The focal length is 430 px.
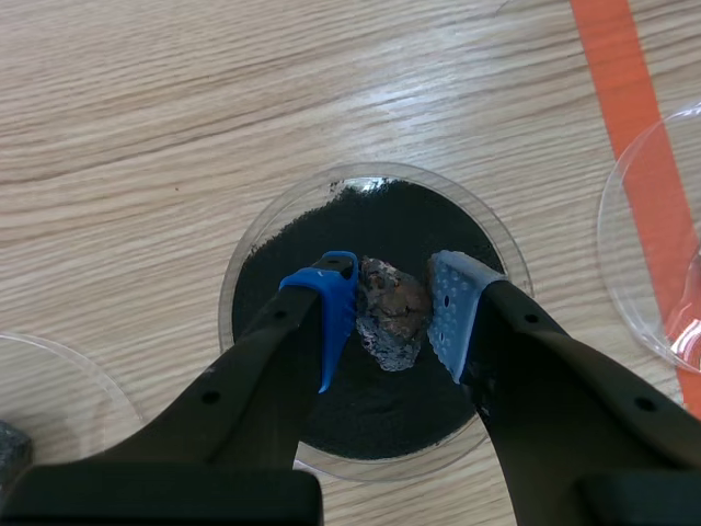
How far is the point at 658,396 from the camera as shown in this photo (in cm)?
7.4

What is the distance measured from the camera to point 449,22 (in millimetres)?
143

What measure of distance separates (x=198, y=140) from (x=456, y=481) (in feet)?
0.439

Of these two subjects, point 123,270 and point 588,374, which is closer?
point 588,374

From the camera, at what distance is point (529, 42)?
0.145 m

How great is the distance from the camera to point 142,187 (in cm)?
13.2

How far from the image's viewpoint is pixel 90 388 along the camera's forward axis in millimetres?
127

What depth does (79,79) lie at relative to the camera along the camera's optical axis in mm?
132

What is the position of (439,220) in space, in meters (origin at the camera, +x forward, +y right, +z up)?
(0.136, 0.027, 0.016)

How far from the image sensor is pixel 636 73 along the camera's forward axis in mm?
147

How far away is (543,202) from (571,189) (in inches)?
0.42

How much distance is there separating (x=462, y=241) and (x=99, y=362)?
0.117 meters

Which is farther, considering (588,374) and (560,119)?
(560,119)

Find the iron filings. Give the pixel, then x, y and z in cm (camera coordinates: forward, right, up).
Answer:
(362, 411), at (13.0, 0.2, -4.2)

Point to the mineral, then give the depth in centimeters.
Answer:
(393, 318), 13.9 centimeters

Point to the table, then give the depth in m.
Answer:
(133, 132), 0.133 m

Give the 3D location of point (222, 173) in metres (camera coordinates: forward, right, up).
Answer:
(0.134, -0.041, 0.030)

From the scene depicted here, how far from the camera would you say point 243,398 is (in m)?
0.076

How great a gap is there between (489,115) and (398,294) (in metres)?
0.066
